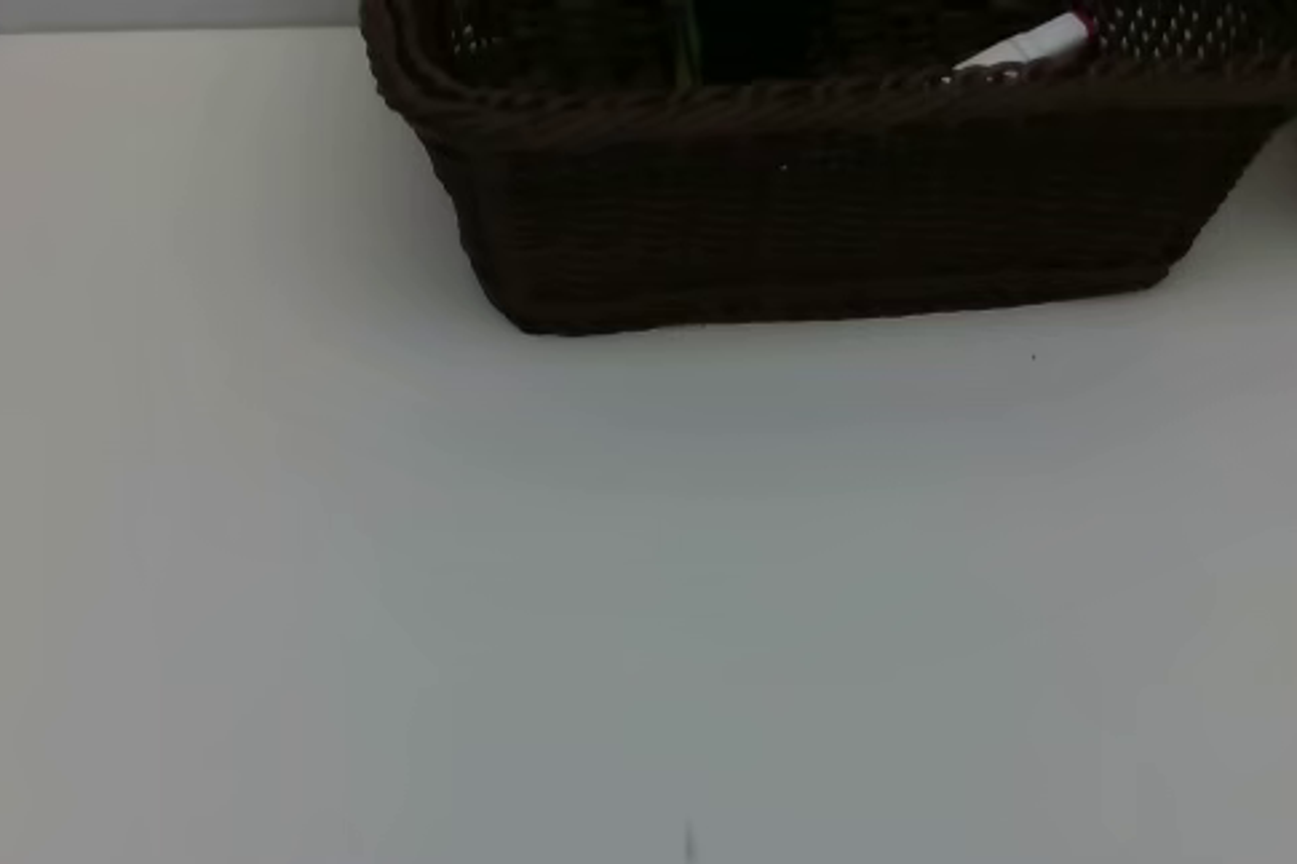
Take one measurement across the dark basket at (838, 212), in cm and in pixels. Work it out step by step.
Actual size ≈ 25.0 cm
Edge pixels: (434, 168), (1247, 168)
Size in pixels = 1247 - 434 = 813 px
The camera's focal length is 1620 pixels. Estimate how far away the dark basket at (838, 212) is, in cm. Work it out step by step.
Distance from the camera = focal length × actual size / size in pixels = 1620 × 25.0 / 813 = 49.8 cm
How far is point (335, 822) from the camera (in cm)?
43.0
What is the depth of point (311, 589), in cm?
47.4
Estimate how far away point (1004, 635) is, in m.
0.480
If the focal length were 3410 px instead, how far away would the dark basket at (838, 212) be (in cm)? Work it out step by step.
Distance from the camera = focal length × actual size / size in pixels = 3410 × 25.0 / 813 = 104.9 cm
